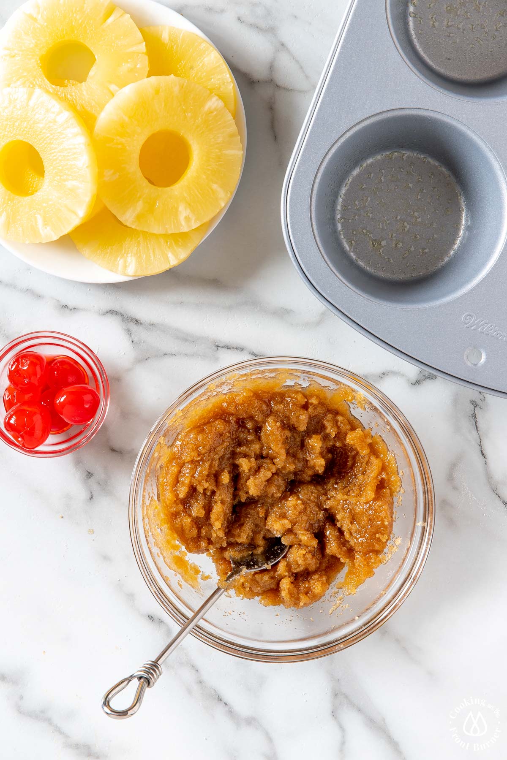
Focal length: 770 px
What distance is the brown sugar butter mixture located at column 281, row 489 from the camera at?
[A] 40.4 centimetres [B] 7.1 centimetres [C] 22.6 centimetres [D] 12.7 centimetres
[A] 40.4 centimetres
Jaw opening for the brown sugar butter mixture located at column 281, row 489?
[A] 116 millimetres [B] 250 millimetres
[A] 116 millimetres
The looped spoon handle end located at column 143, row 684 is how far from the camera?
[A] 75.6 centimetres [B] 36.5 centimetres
[B] 36.5 centimetres
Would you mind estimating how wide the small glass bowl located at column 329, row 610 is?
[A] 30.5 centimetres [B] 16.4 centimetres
[B] 16.4 centimetres
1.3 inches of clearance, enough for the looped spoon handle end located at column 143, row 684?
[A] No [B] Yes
[B] Yes
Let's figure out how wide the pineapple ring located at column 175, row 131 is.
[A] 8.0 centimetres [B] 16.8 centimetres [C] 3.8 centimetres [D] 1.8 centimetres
[A] 8.0 centimetres
